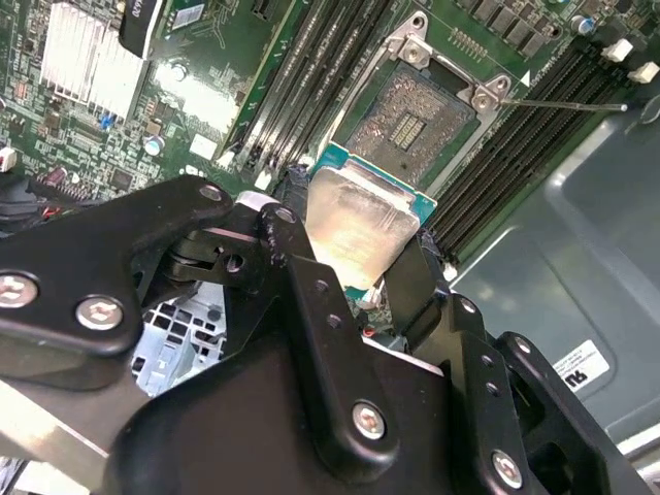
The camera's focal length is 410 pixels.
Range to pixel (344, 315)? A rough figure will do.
8 cm.
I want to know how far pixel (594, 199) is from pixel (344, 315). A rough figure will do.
20 cm.
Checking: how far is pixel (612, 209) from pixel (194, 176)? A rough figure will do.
20 cm.
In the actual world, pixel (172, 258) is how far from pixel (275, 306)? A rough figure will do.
3 cm.
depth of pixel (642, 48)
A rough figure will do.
20 cm.
